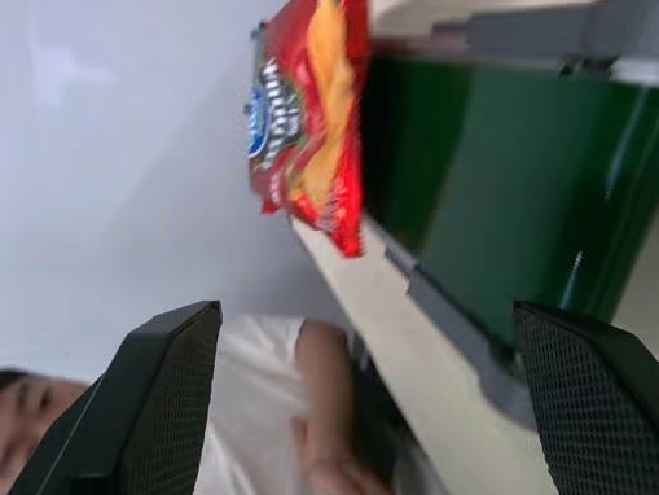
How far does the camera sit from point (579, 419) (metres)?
0.078m.

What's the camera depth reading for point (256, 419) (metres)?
0.761m.

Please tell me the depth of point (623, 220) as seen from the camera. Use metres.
0.118m.

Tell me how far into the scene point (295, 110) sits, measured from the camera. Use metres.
0.286m.

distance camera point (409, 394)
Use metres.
0.395m.

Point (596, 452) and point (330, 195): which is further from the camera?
Point (330, 195).

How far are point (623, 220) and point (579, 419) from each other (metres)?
0.059m.

